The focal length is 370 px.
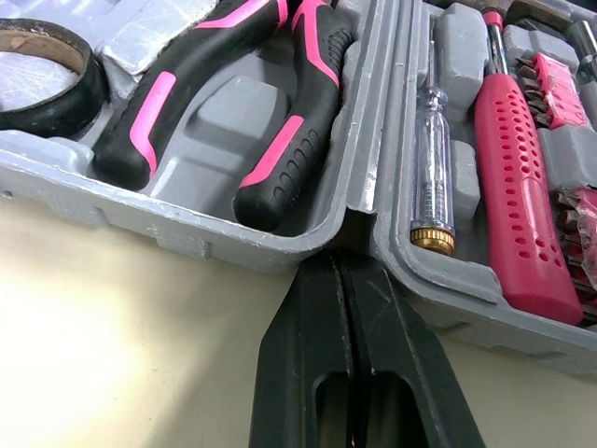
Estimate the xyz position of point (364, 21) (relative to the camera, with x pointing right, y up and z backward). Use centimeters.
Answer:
(2.2, 7.3, -13.1)

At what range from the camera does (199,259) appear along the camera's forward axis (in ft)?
0.308

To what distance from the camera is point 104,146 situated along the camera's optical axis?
86 mm

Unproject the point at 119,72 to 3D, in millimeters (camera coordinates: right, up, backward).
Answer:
(-48, 40, -95)

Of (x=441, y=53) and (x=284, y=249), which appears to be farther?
(x=441, y=53)

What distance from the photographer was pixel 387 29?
0.126 metres

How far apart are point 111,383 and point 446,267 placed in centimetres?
7.9

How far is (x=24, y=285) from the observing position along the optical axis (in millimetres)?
87

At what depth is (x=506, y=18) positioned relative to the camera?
0.177 m

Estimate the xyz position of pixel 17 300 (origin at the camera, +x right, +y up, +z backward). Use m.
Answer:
(-0.067, -0.018, -0.085)

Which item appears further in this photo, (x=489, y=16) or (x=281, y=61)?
(x=489, y=16)

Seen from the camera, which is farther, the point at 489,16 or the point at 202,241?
the point at 489,16

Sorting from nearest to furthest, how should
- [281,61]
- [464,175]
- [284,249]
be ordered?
[284,249] → [464,175] → [281,61]

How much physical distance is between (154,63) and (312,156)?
0.161 ft

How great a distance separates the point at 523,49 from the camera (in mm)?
159

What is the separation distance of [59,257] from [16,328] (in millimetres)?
18

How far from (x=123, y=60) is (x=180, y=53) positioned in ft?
0.048

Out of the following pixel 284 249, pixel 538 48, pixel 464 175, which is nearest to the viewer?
pixel 284 249

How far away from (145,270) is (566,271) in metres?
0.105

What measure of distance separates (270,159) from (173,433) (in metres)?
0.065

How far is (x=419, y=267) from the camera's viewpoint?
0.078 meters

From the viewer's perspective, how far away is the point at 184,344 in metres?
0.088

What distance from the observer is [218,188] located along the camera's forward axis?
0.330 feet
